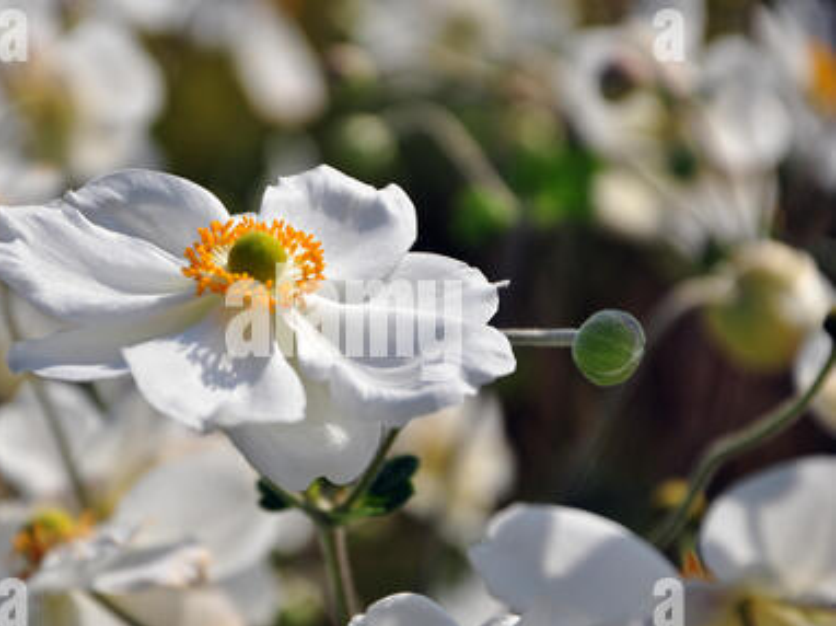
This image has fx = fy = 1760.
**Question:** From where the camera sits, does the green stem seen at (16, 333) lie nearer than the round green bud seen at (609, 346)?
**Answer:** no

**Question:** what's the real distance the white petal seen at (397, 355) to the green stem seen at (16, 333)
Report lengths in inches.
**Answer:** My estimate is 3.1 in.

**Question:** How far does the white petal seen at (397, 355) lie from the point of view of this shot (inches)?
**Answer:** About 9.4 in.

**Question:** From the camera's point of view, is point (802, 283) or the yellow stamen ring seen at (261, 283) farther away?
**Answer:** Point (802, 283) sits farther back.

**Question:** So how far away from us is the green leaf seen at (388, 489) in this picture (inches)?
**Answer:** It's roughly 9.8 in from the lens.

**Question:** Would you say point (460, 349) sits under 3.9 in away from the camera?
**Answer:** no

